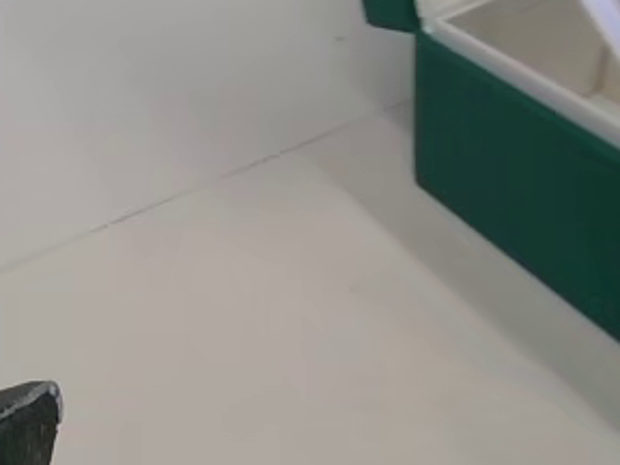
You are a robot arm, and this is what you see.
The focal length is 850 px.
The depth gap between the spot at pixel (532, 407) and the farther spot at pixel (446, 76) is 3.4 centimetres.
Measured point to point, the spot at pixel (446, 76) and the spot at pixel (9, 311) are 15.7 centimetres apart.
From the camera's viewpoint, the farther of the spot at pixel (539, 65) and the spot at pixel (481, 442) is the spot at pixel (539, 65).
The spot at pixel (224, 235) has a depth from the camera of 29.1 centimetres.
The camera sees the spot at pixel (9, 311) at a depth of 27.2 centimetres.
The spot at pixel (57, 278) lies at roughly 28.2 centimetres from the camera.
